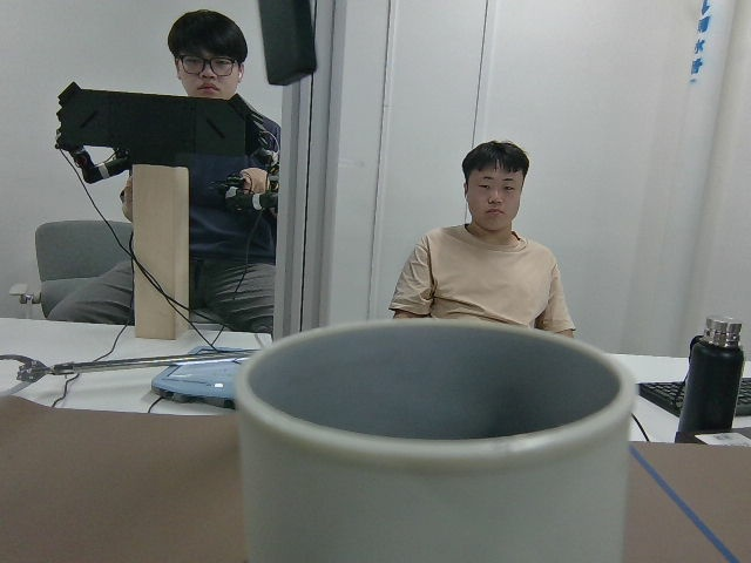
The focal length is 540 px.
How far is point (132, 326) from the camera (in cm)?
134.5
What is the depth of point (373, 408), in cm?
15.2
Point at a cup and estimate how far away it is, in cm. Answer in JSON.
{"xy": [512, 422], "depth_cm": 14.8}
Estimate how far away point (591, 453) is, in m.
0.096
